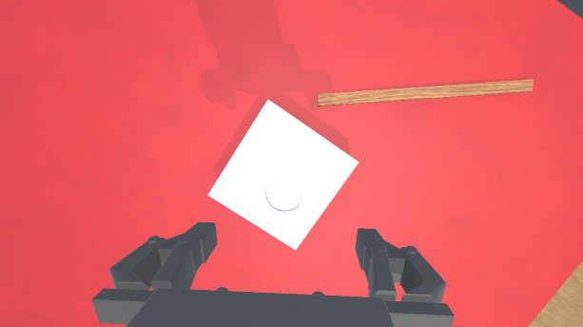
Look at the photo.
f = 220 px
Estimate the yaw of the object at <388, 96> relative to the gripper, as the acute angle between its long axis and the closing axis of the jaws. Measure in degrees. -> 6°
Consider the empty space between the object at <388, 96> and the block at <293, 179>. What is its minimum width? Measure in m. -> 0.028 m
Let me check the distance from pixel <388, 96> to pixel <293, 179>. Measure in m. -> 0.148 m
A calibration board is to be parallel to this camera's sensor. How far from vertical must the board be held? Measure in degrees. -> 83°
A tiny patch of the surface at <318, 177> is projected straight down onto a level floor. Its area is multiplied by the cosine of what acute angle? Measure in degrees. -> 0°
